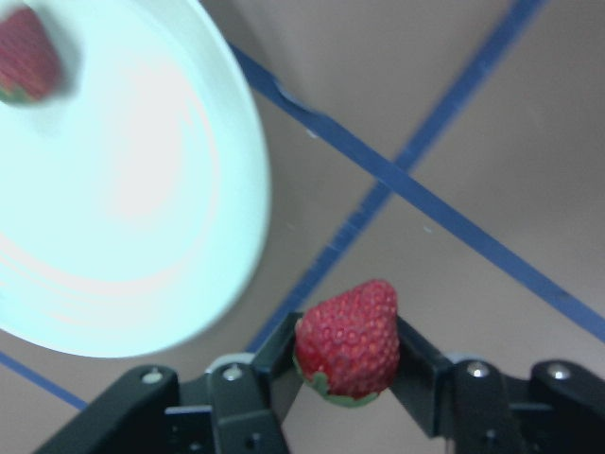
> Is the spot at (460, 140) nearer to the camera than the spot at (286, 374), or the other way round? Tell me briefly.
Should be the spot at (286, 374).
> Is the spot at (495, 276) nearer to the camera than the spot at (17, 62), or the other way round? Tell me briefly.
Should be the spot at (17, 62).
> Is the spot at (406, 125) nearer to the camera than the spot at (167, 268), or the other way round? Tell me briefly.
Should be the spot at (406, 125).
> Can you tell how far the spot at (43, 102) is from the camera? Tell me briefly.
Close to 20.1 cm.
